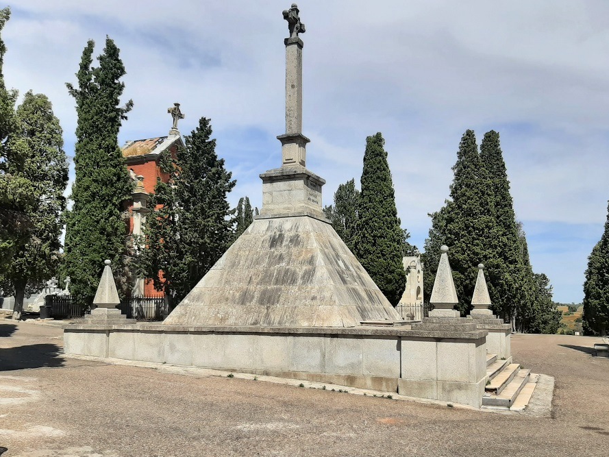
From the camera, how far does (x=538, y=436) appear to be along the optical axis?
7.84 metres

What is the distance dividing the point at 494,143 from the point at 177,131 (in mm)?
23560

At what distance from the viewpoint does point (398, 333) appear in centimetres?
1052

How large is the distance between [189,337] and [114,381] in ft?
8.50

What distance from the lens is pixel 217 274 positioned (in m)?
14.4

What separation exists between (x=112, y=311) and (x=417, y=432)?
9918 mm

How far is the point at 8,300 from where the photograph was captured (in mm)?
41636

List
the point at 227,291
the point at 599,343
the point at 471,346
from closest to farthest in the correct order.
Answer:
1. the point at 471,346
2. the point at 227,291
3. the point at 599,343

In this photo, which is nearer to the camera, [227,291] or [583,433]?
[583,433]

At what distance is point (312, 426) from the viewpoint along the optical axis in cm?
777

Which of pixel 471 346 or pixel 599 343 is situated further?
pixel 599 343

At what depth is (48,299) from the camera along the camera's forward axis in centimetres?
3351

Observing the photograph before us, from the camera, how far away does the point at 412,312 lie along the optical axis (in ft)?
110

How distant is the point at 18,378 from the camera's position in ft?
34.4

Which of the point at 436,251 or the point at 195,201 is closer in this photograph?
the point at 195,201

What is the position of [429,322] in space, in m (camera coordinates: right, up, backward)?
(2.45, -1.83, -10.44)

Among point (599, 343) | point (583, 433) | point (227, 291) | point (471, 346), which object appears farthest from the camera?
point (599, 343)

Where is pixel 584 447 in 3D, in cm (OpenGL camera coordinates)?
(387, -302, -738)

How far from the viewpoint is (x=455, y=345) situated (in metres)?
9.93

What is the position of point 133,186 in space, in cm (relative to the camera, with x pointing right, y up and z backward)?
(-994, 247, -3123)

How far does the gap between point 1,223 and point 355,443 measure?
384 inches

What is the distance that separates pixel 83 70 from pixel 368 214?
18832 mm

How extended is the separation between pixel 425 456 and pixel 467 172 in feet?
104
